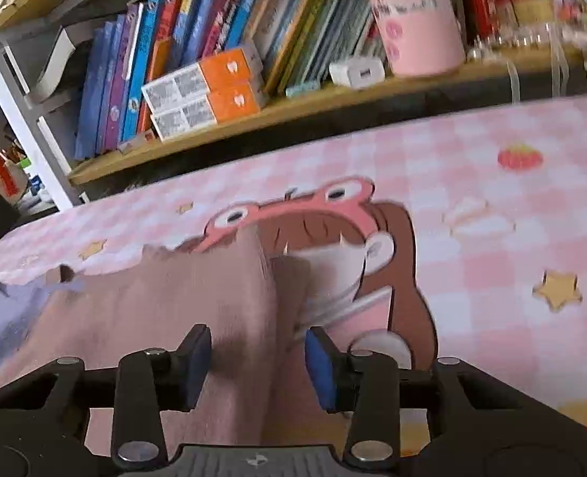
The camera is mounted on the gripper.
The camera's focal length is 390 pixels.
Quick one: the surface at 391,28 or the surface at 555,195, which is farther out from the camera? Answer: The surface at 391,28
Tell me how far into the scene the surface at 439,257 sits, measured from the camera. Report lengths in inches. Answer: 8.2 in
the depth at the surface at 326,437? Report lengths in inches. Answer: 5.1 in
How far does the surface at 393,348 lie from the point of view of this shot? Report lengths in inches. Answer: 6.7 in
